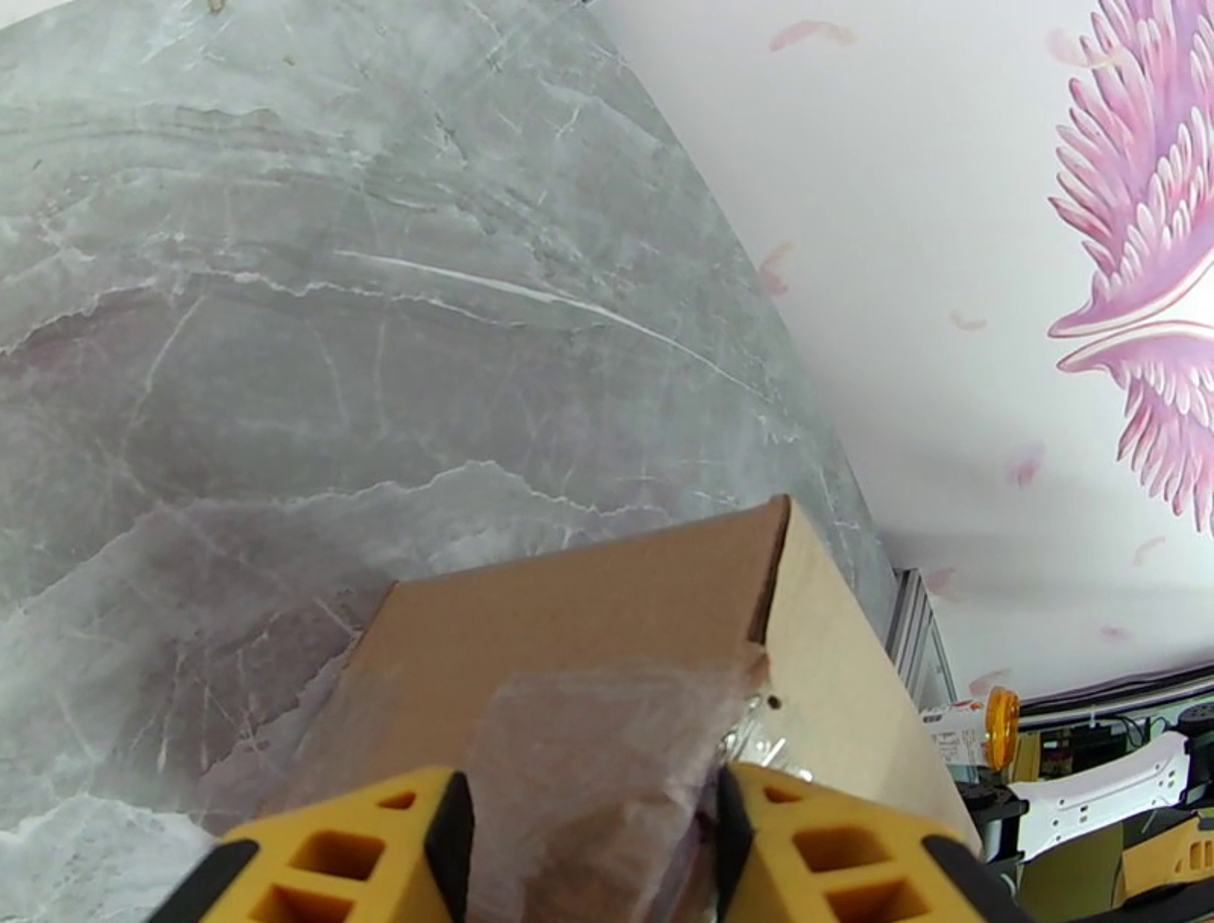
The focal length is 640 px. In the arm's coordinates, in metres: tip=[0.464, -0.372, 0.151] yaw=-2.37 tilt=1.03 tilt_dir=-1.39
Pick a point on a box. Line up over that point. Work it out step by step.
Box: at (685, 597)
Going straight down, the gripper lands at: (608, 789)
Gap right in the image ≈ 0.026 m
Gap up in the image ≈ 0.034 m
Image right, in the arm's axes = (cos(yaw), sin(yaw)) = (cos(-2.37), sin(-2.37)) = (-0.717, -0.697)
Image up, in the arm's axes = (-sin(yaw), cos(yaw)) = (0.697, -0.717)
Move = gap right × image right + gap up × image up = 0.026 × (-0.717, -0.697) + 0.034 × (0.697, -0.717) = (0.005, -0.042) m
Target = tip + move = (0.464, -0.372) + (0.005, -0.042) = (0.469, -0.414) m
Distance to move = √(0.005² + (-0.042)²) = 0.042 m
Lined up already (within 0.02 m)? 0.042 ≥ 0.02, so no
